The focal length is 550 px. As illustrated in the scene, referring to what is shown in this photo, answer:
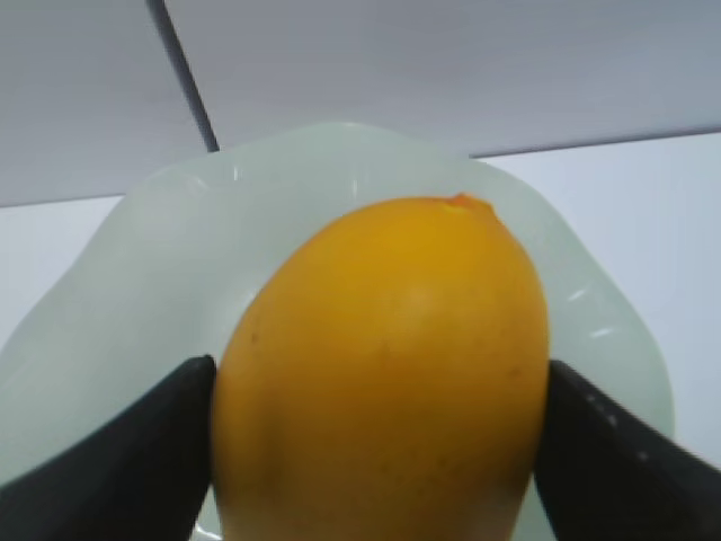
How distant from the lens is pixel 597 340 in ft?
0.563

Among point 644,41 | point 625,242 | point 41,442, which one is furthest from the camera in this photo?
point 625,242

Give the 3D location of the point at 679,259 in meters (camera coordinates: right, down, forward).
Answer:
(0.135, 0.004, 0.236)

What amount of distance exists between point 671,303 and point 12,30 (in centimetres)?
25.4

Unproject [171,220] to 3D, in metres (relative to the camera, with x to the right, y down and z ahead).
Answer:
(-0.059, -0.009, 0.173)

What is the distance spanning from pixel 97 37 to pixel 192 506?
13.9cm

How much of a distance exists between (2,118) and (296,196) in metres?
0.107

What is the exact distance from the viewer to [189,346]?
0.648 ft

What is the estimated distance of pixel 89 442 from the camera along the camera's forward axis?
0.277 ft

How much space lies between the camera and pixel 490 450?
89mm

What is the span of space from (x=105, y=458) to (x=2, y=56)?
0.148 metres

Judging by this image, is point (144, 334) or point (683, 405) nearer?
point (144, 334)

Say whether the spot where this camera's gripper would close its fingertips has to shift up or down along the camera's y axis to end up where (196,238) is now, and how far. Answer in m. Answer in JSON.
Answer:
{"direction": "up", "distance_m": 0.036}

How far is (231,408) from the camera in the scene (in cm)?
9.7

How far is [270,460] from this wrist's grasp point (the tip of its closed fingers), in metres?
0.036

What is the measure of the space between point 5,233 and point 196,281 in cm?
10.2

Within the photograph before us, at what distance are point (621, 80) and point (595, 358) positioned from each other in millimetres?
109

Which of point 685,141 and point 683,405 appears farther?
point 685,141

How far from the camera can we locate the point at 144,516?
0.084m

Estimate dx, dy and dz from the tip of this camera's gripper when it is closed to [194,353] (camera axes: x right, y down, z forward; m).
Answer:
(-0.062, 0.005, 0.078)

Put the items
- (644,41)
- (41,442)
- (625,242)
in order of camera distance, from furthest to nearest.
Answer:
(625,242) → (644,41) → (41,442)

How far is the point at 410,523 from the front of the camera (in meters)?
0.084

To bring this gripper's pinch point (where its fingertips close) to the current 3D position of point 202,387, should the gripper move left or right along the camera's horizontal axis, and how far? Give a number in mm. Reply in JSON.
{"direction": "left", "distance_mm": 33}

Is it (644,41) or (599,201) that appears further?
(599,201)

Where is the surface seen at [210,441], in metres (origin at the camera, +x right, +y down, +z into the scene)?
(-0.029, 0.037, 0.109)

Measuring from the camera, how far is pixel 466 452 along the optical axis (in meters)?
0.086

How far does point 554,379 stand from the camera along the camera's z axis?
0.350 feet
